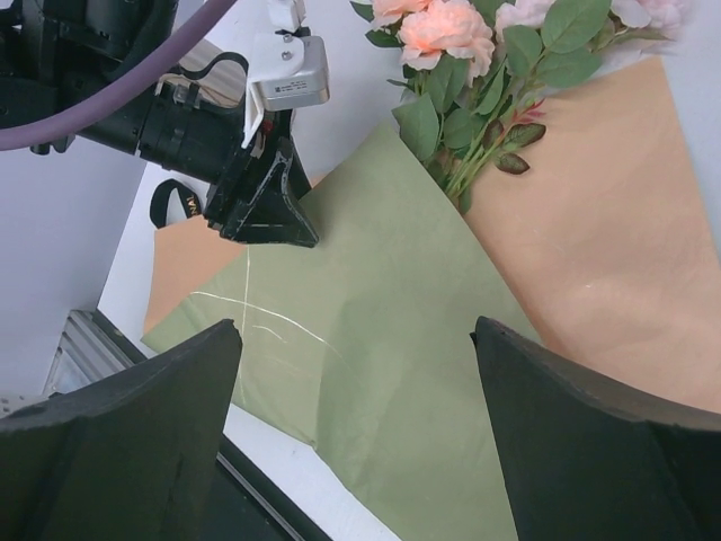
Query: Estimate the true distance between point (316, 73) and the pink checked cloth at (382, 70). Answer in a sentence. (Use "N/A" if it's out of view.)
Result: N/A
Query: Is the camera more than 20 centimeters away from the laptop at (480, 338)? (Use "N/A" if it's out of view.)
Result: N/A
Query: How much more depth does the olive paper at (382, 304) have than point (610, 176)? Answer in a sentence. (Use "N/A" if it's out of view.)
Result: Depth difference is 7.5 centimeters.
